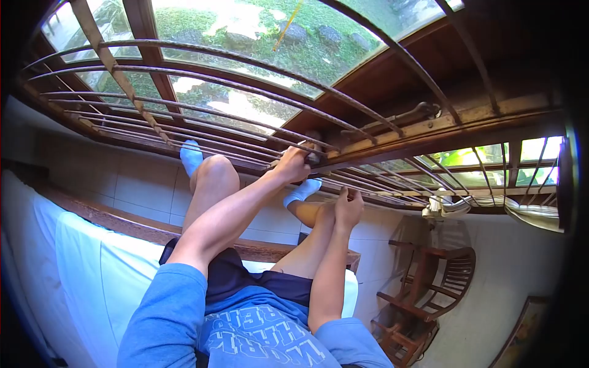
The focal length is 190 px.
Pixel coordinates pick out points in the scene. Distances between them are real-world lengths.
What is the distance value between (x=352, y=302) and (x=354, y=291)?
0.182ft

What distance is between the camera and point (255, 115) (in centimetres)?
177.4

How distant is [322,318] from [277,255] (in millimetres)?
280

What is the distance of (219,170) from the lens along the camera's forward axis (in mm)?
379

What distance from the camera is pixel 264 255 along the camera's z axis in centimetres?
58.1

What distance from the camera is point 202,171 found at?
1.267 feet

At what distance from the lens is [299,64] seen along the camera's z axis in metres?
1.957

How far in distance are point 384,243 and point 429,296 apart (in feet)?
2.685

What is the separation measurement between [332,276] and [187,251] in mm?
318

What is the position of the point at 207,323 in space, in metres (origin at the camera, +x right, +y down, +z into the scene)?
(-0.138, 0.247, 0.250)

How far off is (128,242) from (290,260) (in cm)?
49.6

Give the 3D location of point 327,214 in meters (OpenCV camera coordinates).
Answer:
(0.120, 0.081, 0.512)

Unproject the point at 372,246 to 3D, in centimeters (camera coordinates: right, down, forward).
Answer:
(79.1, 54.6, 149.2)

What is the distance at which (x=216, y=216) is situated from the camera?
31.6 centimetres

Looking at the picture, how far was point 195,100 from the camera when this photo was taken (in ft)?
5.348

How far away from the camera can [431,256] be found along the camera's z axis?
1201 millimetres

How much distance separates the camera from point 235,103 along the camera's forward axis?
69.30 inches
